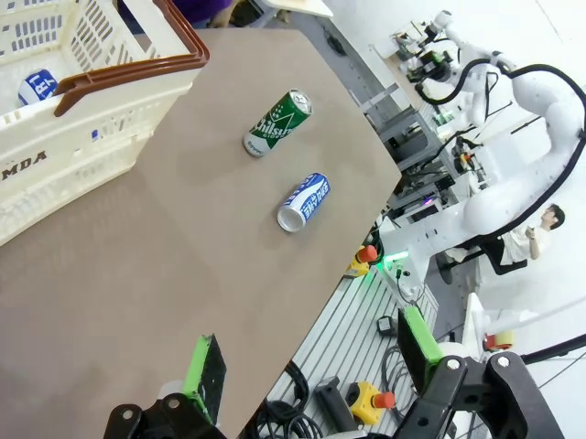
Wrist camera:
Measured side to side, is the green can at column 294, row 107 larger than 100 mm? No
How wide is the blue can at column 306, row 198, so I know how far to open the claw? I need it in millimeters. Digits only. 48
Quick check: how far is the green can at column 294, row 107 from the basket at column 66, row 144? I need it in millimeters. Digits only. 334
What's the distance from my viewpoint to the blue can at column 306, row 198? I need it in millimeters. Digits only. 547
Along the viewing direction, how far away is the basket at column 66, row 144? I need it in millimeters. Digits only. 210
